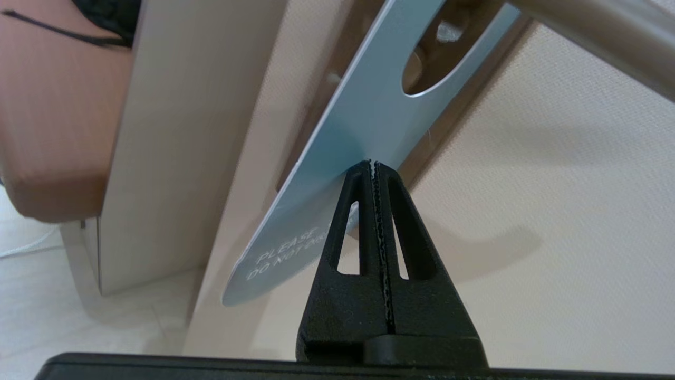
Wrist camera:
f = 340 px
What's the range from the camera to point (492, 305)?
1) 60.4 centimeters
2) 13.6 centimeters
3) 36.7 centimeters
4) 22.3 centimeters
4
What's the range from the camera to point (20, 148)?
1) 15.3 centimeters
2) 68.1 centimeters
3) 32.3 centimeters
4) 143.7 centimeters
2
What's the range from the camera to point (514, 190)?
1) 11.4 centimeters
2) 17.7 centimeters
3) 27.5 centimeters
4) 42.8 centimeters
2
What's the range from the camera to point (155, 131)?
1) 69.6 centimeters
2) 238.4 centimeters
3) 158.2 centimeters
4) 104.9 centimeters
1
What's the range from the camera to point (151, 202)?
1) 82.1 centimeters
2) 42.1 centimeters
1
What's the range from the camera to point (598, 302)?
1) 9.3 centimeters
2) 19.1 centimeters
2
